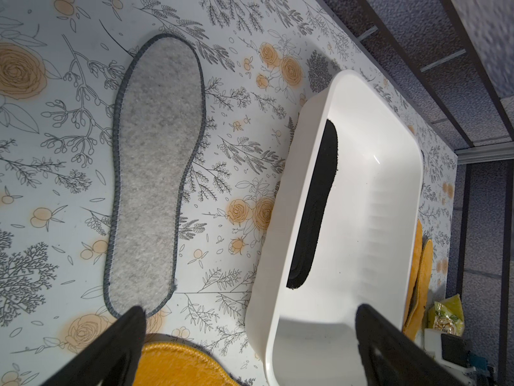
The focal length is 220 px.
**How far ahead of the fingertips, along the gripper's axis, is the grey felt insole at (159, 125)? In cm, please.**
16.1 cm.

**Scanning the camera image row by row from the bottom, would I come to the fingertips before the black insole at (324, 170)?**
Yes.

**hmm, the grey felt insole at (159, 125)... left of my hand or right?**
Left.

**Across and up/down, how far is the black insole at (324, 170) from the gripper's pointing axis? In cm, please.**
Right by 11.3 cm, down by 2.9 cm.

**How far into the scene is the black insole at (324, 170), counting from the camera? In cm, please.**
31.6 cm.

